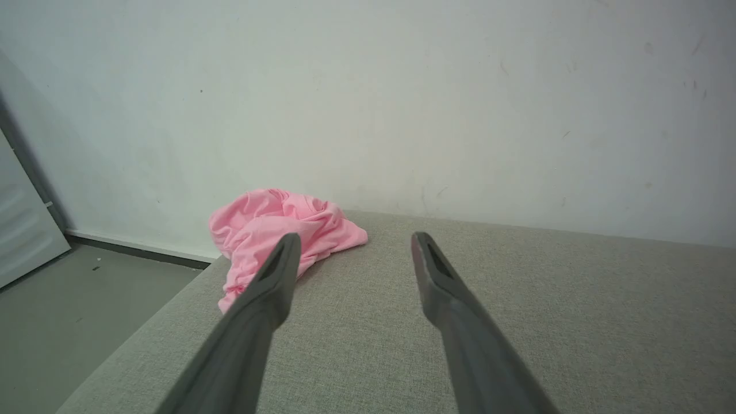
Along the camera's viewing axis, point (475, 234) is 42.7 cm out.
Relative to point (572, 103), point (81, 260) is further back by 79.4 cm.
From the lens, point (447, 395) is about 21.8 cm away.
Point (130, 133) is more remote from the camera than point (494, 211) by 22.7 cm.
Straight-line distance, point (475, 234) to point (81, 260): 171.5 cm.
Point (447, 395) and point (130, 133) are 103.4 cm apart.
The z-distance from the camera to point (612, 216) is 52.9 cm.
